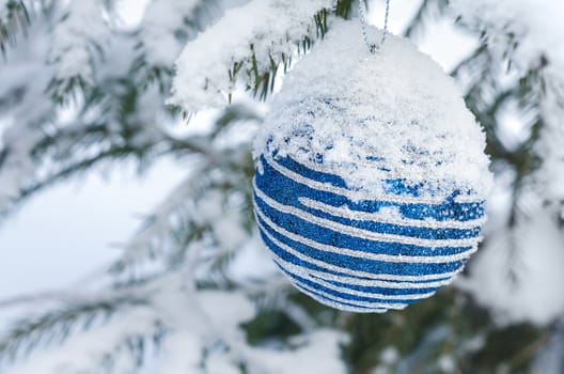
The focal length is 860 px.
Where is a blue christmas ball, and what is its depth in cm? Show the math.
Location: (369, 176)
Edge pixels: (356, 25), (377, 311)
Apparent span = √((377 - 356)² + (311 - 25)²) = 287 px
Actual span ≈ 9.8 cm
Distance = focal length · actual span / apparent span = 860 · 9.8 / 287 = 29.4 cm
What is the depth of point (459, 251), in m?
0.304
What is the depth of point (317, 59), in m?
0.306
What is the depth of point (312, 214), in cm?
29.3
